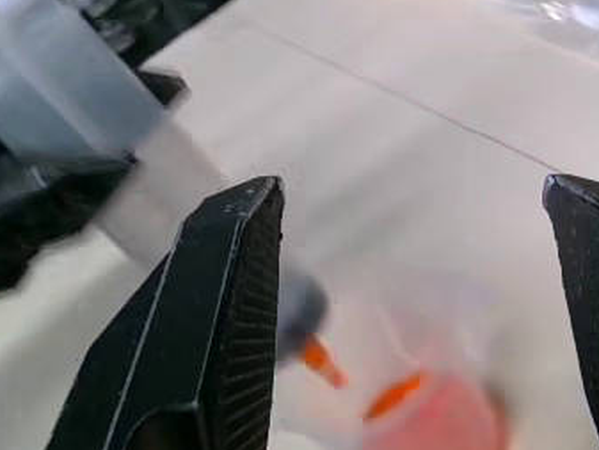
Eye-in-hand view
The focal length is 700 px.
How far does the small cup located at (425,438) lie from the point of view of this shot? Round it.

27 centimetres

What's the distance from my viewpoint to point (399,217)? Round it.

41 centimetres

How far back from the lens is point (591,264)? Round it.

8 centimetres

